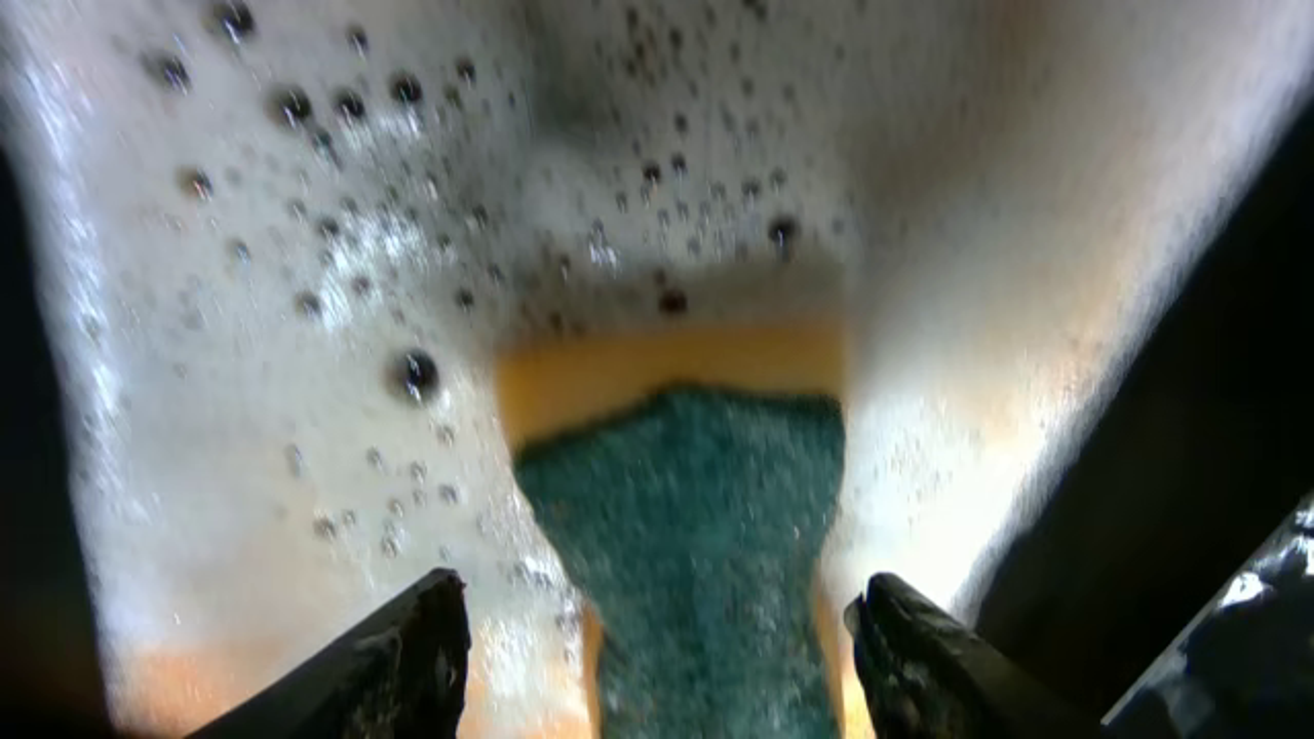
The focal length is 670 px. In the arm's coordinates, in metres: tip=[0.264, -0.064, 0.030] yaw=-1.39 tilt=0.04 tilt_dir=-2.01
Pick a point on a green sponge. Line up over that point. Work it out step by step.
Green sponge: at (682, 493)
Going straight down, the gripper lands at: (651, 507)
Error right in the picture ≈ 0.005 m
Error up in the picture ≈ 0.002 m
Picture right, in the arm's axes = (cos(yaw), sin(yaw)) = (cos(-1.39), sin(-1.39)) = (0.180, -0.984)
Picture up, in the arm's axes = (-sin(yaw), cos(yaw)) = (0.984, 0.180)
Move = error right × picture right + error up × picture up = 0.005 × (0.180, -0.984) + 0.002 × (0.984, 0.180) = (0.003, -0.005) m
Goal = tip + move = (0.264, -0.064) + (0.003, -0.005) = (0.267, -0.069) m
Length of the move = √(0.003² + (-0.005)²) = 0.006 m
Lined up before the move (within 0.02 m)? 0.006 < 0.02, so yes
